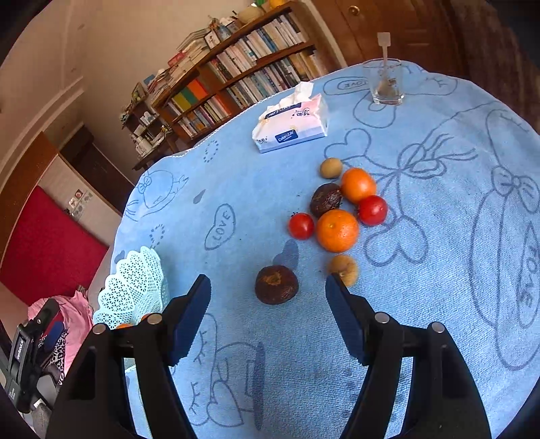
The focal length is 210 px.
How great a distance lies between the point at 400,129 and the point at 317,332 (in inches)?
10.72

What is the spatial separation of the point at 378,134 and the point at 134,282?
46.8 centimetres

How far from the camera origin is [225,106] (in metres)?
1.44

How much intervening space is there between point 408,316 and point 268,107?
40.3 centimetres

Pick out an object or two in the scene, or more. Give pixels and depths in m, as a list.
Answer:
- small brown fruit (344, 268): 0.155 m
- cloth (439, 270): 0.123 m
- basket (135, 287): 0.311 m
- small tan fruit (331, 167): 0.233 m
- dark round fruit (276, 284): 0.180 m

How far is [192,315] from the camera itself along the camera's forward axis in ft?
0.28

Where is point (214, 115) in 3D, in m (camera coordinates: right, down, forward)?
(-0.467, -0.920, 1.588)

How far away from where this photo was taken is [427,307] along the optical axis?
4.49 inches

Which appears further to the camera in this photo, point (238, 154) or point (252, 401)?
point (238, 154)

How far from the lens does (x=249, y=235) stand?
26.4 centimetres

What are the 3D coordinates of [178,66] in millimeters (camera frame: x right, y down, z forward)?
(-682, -1183, 1139)

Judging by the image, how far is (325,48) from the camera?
82.6cm

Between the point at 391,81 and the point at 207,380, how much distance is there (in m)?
0.48

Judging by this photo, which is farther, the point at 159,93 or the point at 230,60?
the point at 159,93

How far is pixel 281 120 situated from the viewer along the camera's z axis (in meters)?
0.31

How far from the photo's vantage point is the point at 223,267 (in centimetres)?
25.4

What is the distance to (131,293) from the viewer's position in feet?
1.01

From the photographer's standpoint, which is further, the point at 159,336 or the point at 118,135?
the point at 118,135
